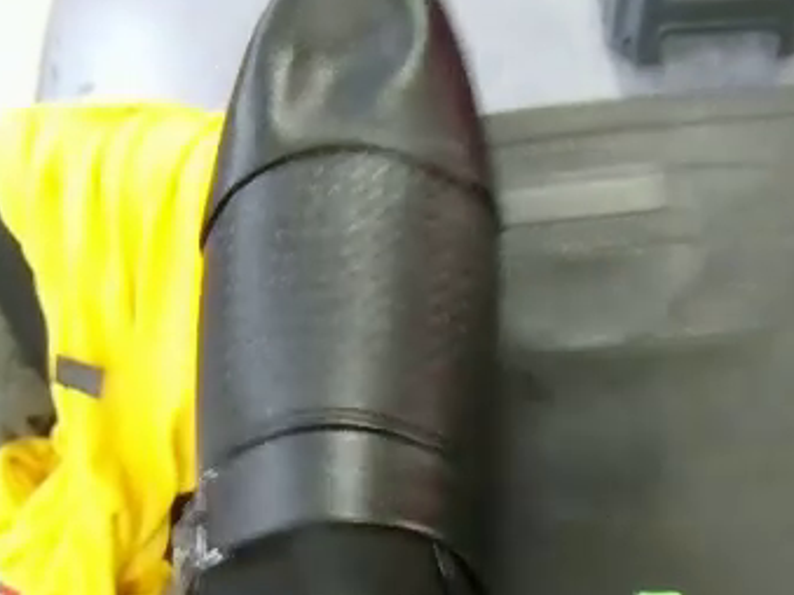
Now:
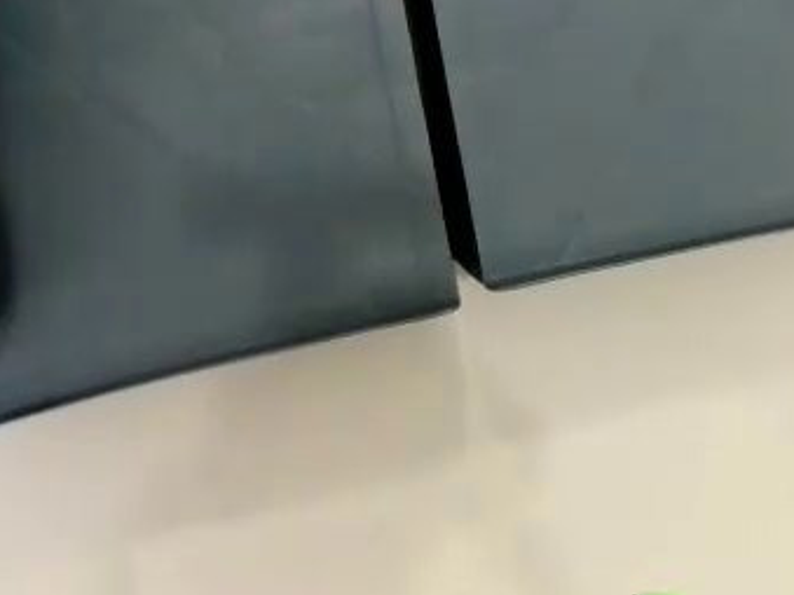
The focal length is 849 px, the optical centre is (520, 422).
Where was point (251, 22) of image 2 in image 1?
[777, 557]
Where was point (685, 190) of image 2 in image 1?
out of view
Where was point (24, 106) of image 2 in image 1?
out of view
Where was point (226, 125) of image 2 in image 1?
out of view
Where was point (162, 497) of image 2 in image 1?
out of view
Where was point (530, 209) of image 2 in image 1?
out of view
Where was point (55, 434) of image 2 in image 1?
out of view
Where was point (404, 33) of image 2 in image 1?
out of view
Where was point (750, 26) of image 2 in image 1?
out of view
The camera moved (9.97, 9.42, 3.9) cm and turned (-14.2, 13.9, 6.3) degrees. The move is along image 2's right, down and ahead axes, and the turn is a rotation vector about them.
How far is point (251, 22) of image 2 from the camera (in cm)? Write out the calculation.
Same point in image 1: (777, 557)
Lens distortion: too large to triangulate
Depth by eye ≈ 23.3 cm
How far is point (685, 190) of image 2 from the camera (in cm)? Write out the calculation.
Same point in image 1: out of view, so can't triangulate
Depth by eye ≈ 28.5 cm
